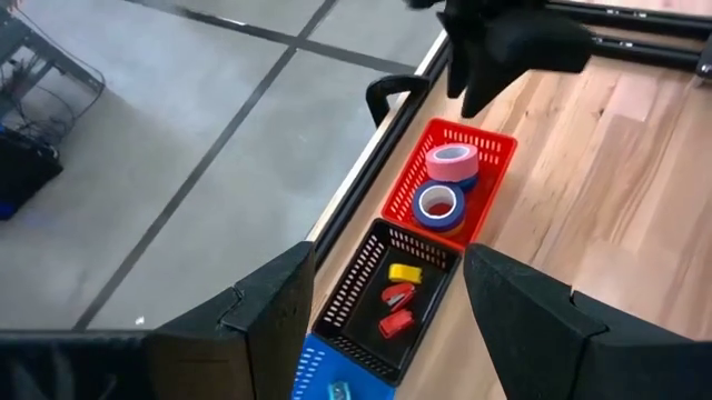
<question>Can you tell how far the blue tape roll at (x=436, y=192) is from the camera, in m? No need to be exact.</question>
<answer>Somewhere near 0.44 m.</answer>
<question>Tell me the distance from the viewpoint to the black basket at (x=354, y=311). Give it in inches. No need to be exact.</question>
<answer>It's 18 in away.</answer>
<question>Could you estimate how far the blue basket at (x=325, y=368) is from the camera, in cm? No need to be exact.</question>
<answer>Maybe 43 cm.</answer>
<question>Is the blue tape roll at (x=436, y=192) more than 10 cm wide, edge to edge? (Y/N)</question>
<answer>N</answer>
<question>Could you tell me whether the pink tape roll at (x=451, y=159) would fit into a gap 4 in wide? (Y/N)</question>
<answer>Y</answer>
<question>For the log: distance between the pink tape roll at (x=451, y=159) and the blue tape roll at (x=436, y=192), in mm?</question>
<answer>Best guess: 44 mm.</answer>
